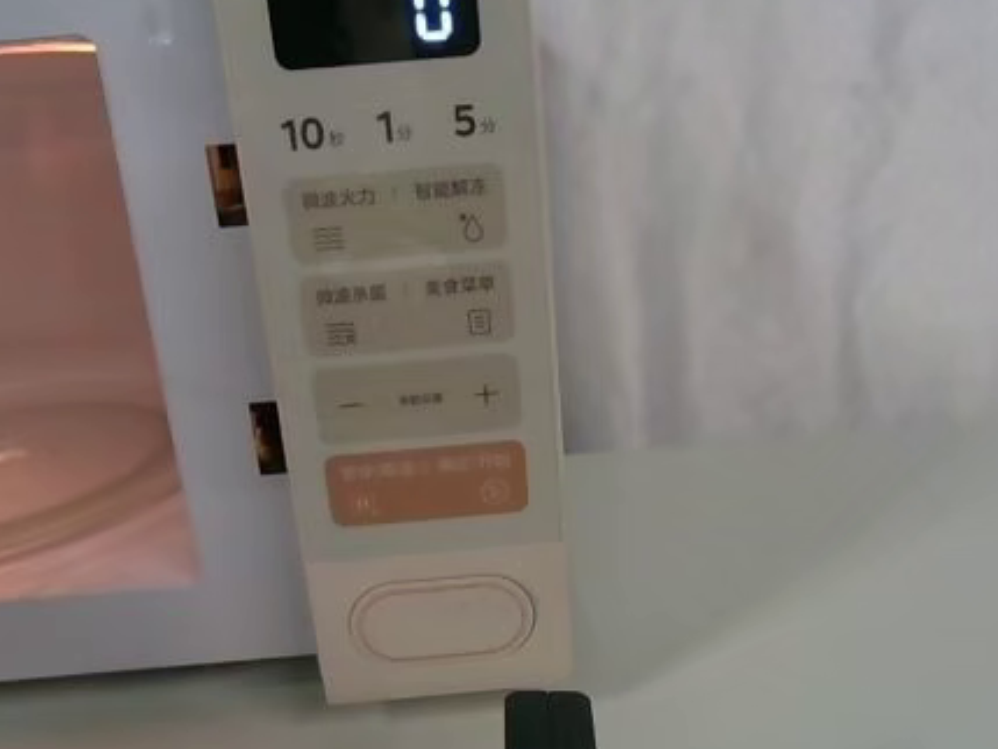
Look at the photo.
What's your best estimate of how long the wide blank cream button at [468, 615] is? (in cm) Format: JSON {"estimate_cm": 5.7}
What is the length of the orange button at [426, 484] at its widest or tallest, whichever is longer? (in cm) Format: JSON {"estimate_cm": 5.7}
Measure the width of the orange button at [426, 484] from the image. (in cm) Format: JSON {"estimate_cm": 2.2}
